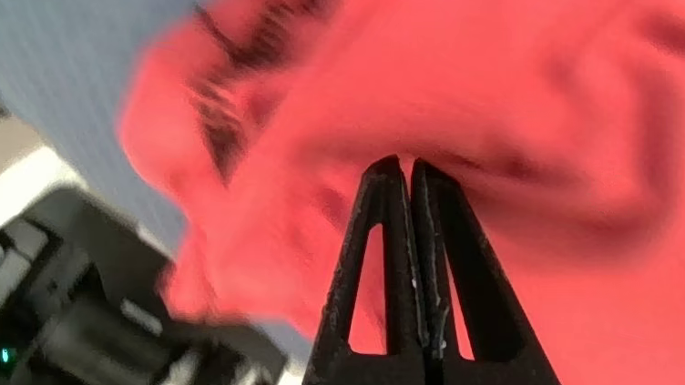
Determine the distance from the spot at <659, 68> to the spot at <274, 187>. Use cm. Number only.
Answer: 9.6
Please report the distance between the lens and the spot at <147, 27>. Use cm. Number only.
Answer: 15.9
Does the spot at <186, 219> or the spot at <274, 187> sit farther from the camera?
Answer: spot at <186, 219>
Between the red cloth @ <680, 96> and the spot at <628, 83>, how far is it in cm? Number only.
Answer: 1.3
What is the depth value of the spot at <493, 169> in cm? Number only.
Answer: 14.0
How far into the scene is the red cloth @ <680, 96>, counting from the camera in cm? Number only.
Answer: 13.7
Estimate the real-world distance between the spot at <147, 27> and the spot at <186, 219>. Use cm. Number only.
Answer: 5.7
